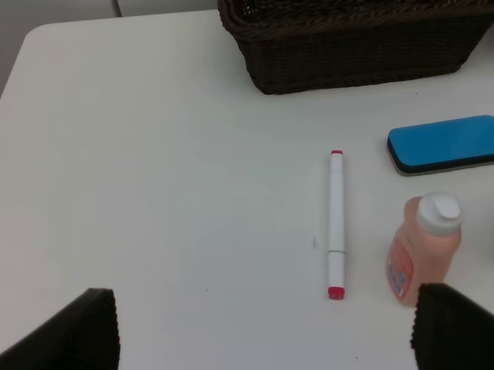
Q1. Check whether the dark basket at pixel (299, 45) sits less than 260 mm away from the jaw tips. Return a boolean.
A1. false

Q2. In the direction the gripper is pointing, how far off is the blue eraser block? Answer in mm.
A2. 332 mm

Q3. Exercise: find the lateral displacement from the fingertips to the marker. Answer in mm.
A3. right 69 mm

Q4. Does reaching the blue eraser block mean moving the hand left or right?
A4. right

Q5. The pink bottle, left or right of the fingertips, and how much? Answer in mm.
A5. right 111 mm

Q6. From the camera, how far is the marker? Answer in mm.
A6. 389 mm

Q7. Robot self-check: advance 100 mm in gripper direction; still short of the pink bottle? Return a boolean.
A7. true

